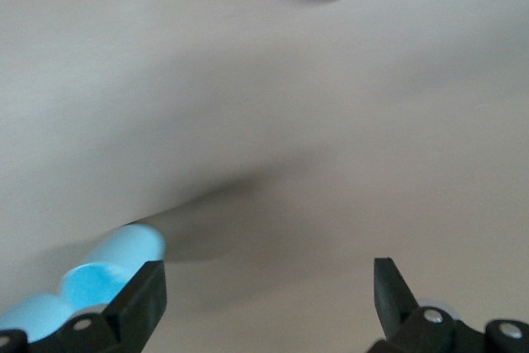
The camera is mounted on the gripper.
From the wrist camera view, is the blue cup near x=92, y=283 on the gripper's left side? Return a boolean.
true
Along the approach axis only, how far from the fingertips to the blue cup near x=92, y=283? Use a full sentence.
Moving straight along its axis, the tool tip reaches the level of the blue cup near x=92, y=283 after 0.171 metres.
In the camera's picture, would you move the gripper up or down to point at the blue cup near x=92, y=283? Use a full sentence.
For the fingers to point right at the blue cup near x=92, y=283, the wrist-cam view says move down.
